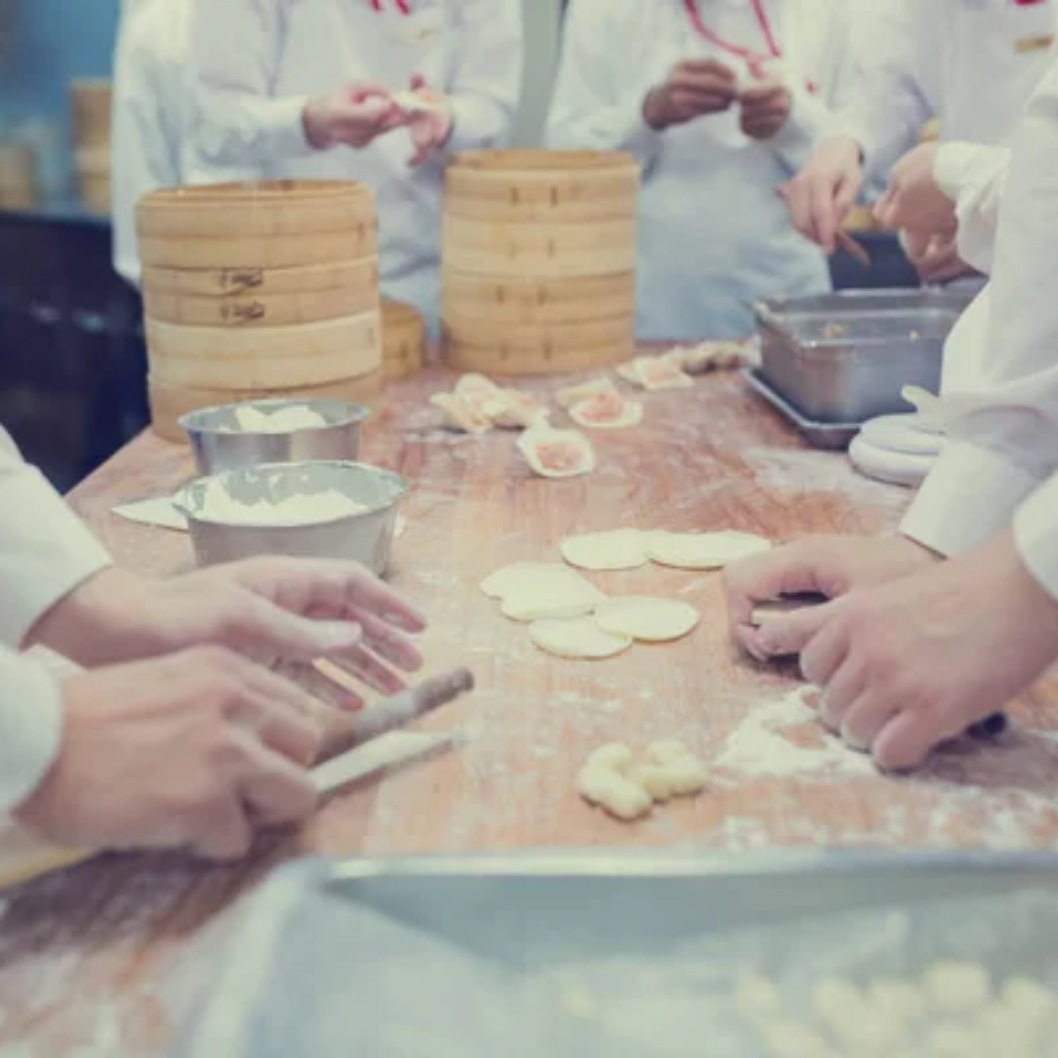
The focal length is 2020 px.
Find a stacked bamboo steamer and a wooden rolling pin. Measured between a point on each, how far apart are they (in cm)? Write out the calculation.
Stacked bamboo steamer: pixel (260, 294), depth ~ 186.2 cm
Wooden rolling pin: pixel (40, 855), depth ~ 117.1 cm
Difference across the image ~ 40.9 cm
Depth difference = 186.2 - 117.1 = 69.1 cm
Straight-line distance = sqrt(difference across the image**2 + depth difference**2) = sqrt(40.9**2 + 69.1**2) = 80.3 cm
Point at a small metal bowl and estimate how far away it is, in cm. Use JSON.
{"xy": [297, 540], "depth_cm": 146.5}
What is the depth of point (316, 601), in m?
1.33
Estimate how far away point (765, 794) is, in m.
1.24
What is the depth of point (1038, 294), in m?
1.37
